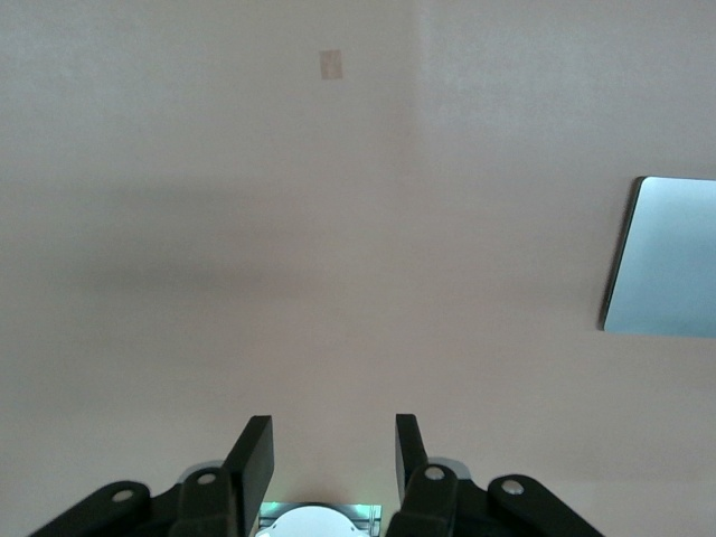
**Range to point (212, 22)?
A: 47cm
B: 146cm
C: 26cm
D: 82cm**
A

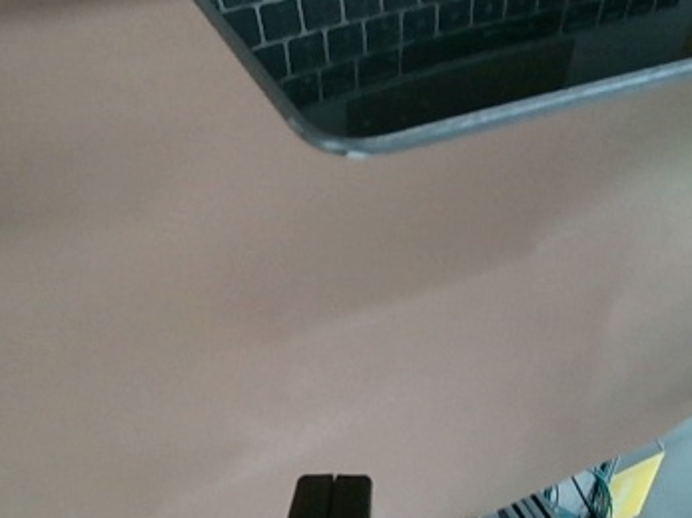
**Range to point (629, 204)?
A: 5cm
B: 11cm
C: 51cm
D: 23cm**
C

